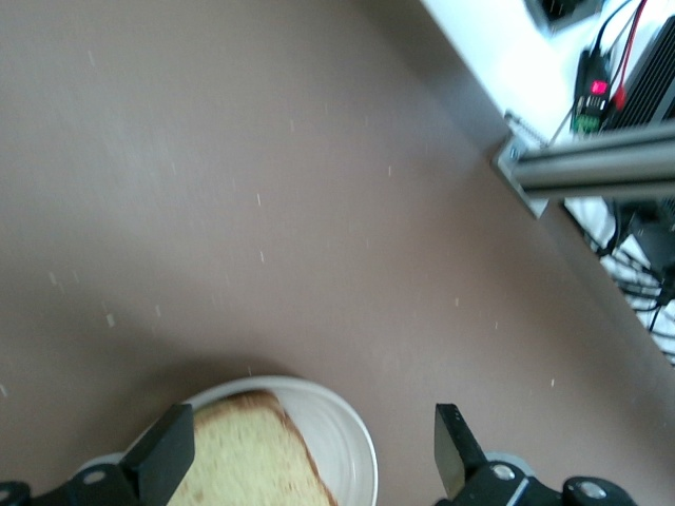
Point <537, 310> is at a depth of 42.5 cm.
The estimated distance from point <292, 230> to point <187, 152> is 8.8 cm.
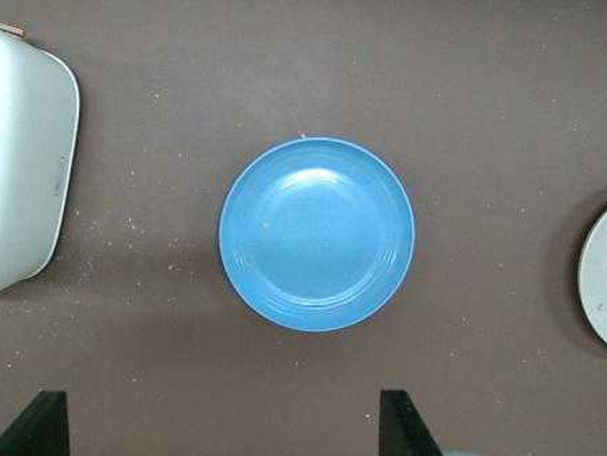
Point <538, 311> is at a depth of 60.4 cm.
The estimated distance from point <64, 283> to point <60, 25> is 26.5 cm.
